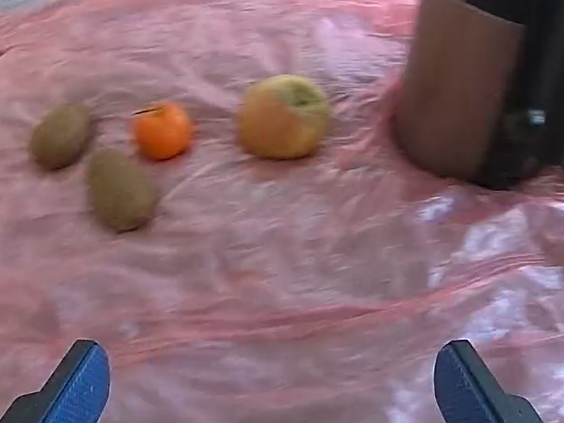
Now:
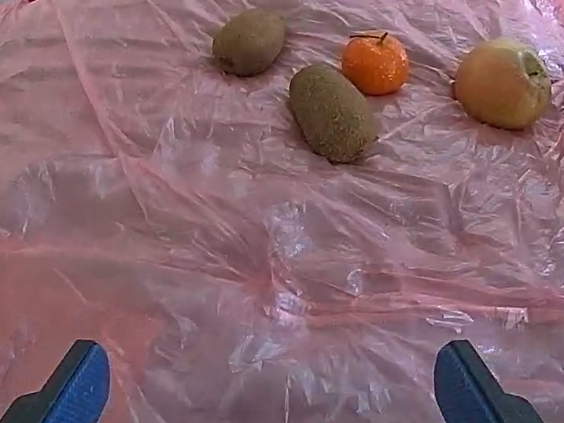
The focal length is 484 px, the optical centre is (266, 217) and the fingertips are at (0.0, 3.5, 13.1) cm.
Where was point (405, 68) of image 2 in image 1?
[187, 129]
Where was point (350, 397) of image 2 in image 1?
[125, 421]
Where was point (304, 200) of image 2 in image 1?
[89, 272]
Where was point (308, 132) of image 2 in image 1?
[98, 211]
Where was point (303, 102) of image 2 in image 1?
[92, 186]
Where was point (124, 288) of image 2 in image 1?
out of view
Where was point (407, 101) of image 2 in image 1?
[193, 158]
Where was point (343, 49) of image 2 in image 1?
[134, 125]
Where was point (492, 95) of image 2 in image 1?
[267, 133]
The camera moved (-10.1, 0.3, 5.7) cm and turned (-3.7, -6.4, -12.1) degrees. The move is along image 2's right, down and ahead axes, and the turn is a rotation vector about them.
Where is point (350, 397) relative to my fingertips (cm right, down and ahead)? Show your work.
In image 1: (125, 421)
Lens distortion: too large to triangulate
Depth by eye ≈ 18.4 cm
Right of the camera ≈ 3.4 cm
Down from the camera ≈ 7.3 cm
From the fingertips = (right, down, depth) - fingertips = (3.4, 7.3, 18.4) - (0.0, 3.5, 13.1) = (3.4, 3.8, 5.3) cm
Between the fingers? no
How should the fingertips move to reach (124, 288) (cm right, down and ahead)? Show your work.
In image 1: out of view, so can't triangulate
Depth by eye ≈ 20.7 cm
Right of the camera ≈ -6.3 cm
Down from the camera ≈ 3.1 cm
From the fingertips = (right, down, depth) - fingertips = (-6.3, 3.1, 20.7) - (0.0, 3.5, 13.1) = (-6.3, -0.4, 7.6) cm
Between the fingers? no
